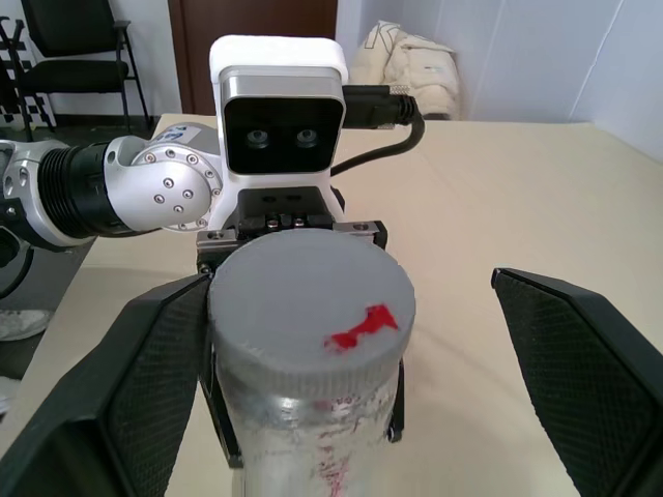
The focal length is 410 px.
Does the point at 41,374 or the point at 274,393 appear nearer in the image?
the point at 274,393

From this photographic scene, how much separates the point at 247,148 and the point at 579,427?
4.97 inches

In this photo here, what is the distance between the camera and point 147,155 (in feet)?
0.733

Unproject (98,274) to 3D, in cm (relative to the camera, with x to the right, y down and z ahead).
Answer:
(-19.1, 2.4, 34.3)

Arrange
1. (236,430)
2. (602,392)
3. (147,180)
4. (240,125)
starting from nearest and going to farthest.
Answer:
(602,392)
(236,430)
(240,125)
(147,180)

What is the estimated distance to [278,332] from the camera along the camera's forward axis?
8.2cm

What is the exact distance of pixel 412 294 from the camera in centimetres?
9.3

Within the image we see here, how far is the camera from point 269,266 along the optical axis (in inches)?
3.79

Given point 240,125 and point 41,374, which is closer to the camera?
point 240,125

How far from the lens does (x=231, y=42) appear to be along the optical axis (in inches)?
5.12

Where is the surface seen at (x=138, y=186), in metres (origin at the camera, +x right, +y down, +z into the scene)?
(-0.103, -0.033, 0.225)

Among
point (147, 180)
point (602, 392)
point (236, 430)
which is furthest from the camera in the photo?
point (147, 180)

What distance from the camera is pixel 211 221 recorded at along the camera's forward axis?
0.210 m

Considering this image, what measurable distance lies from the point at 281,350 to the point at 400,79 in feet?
4.058

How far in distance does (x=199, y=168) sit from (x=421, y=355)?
0.662 ft

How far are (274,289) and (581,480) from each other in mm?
68

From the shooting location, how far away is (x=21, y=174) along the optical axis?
0.763 feet

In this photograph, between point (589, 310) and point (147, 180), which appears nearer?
point (589, 310)

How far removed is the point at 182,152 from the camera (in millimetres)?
223

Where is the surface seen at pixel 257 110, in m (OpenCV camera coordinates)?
(-0.022, -0.044, 0.132)

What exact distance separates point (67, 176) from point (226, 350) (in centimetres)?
20.6

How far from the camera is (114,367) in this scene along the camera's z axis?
0.060 m
